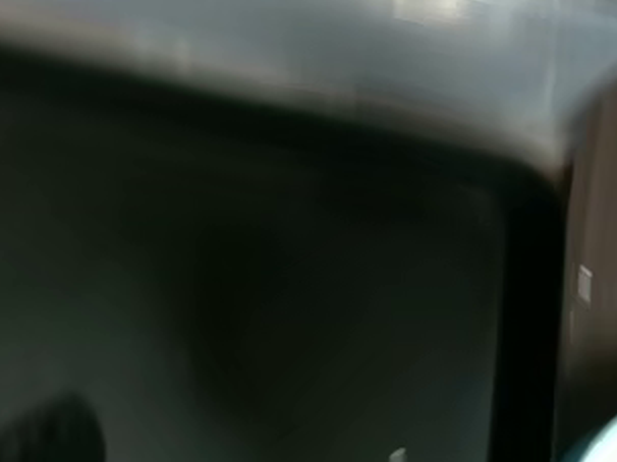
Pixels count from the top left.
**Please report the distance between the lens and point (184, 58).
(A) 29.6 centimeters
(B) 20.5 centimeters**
(A)

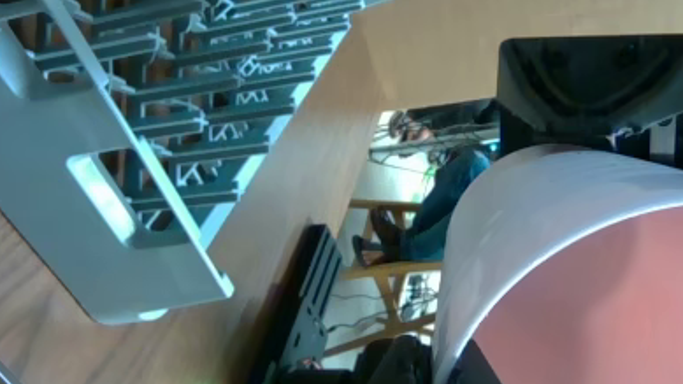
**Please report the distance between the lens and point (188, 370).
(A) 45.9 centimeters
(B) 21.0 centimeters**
(A)

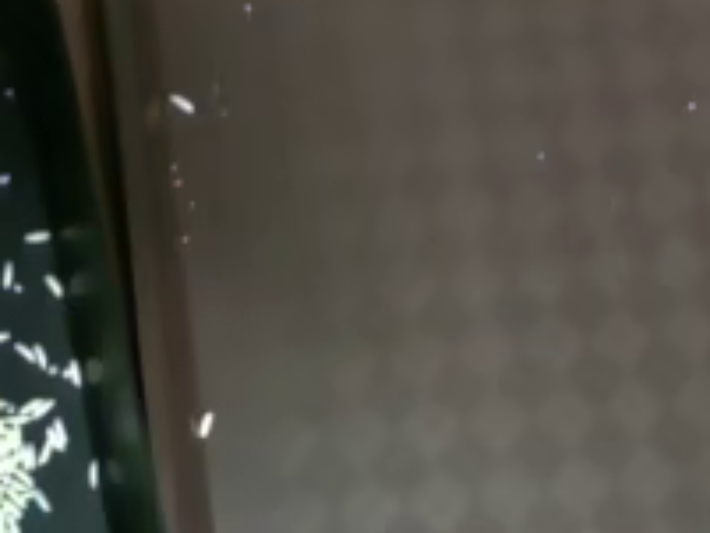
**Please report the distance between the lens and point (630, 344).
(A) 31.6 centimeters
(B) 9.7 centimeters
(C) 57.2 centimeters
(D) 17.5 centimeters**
(A)

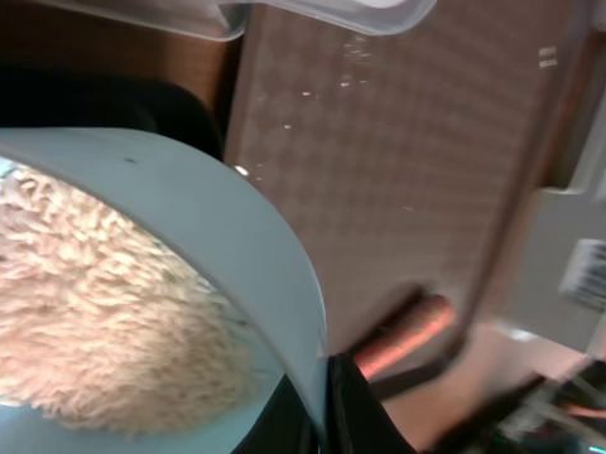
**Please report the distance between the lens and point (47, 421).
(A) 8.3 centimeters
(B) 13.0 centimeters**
(B)

